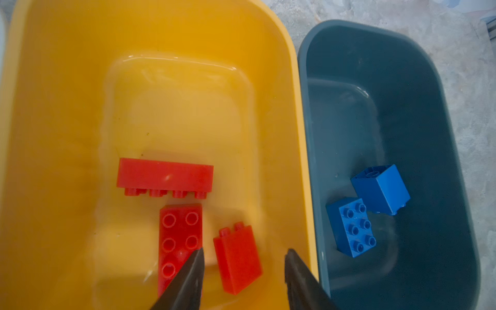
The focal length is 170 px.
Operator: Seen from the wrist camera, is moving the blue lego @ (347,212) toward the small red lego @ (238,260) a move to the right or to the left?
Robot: Left.
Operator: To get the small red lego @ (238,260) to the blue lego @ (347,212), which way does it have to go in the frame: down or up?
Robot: Up.
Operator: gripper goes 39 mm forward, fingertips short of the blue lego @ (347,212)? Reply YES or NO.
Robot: YES.
